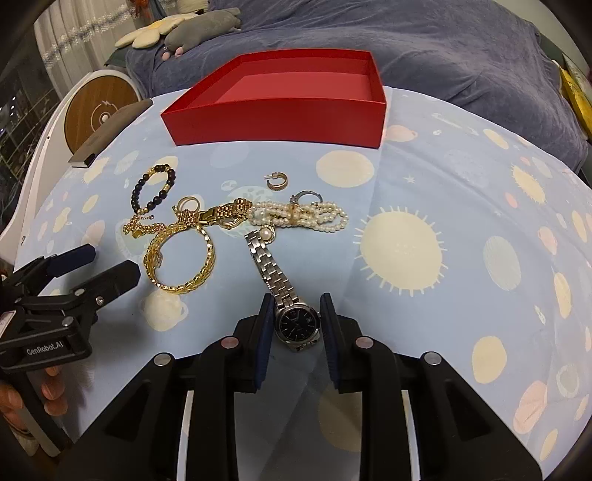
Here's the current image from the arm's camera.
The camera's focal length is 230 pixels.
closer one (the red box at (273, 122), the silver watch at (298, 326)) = The silver watch.
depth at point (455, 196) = 16.1 cm.
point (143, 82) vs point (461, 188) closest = Point (461, 188).
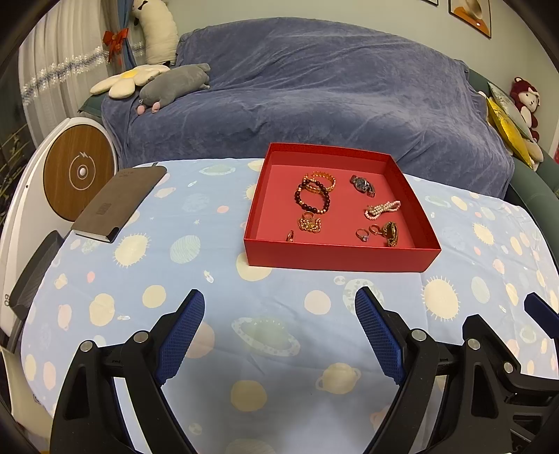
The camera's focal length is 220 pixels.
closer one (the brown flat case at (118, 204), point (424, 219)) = Point (424, 219).
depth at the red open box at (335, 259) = 23.8 cm.
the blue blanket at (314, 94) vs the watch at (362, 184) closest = The watch.
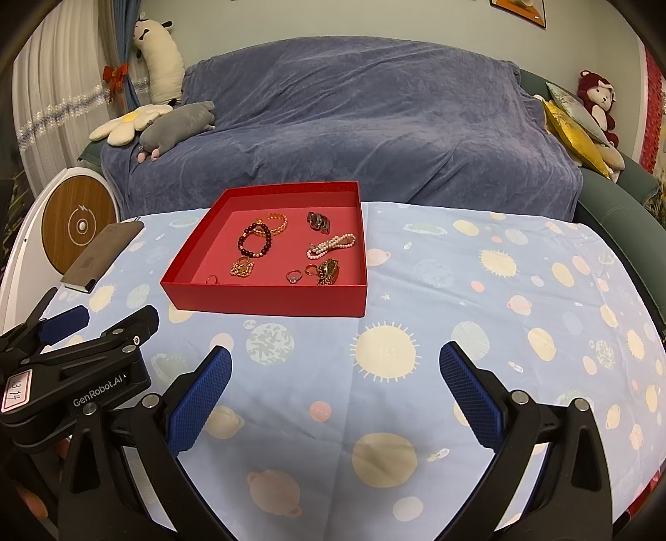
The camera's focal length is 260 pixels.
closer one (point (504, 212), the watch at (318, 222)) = The watch at (318, 222).
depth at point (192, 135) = 100.3 cm.
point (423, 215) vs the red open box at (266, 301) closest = The red open box at (266, 301).
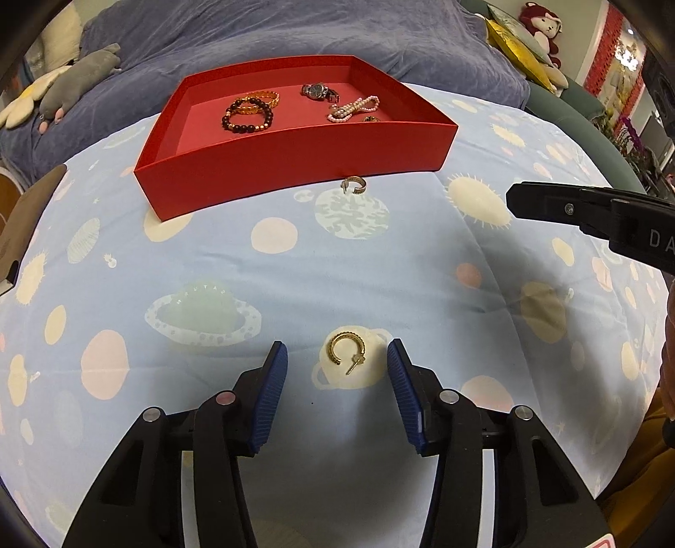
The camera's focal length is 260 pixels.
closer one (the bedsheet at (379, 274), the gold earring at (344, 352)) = The gold earring.
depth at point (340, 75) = 29.3 cm.
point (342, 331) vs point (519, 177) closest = Point (342, 331).
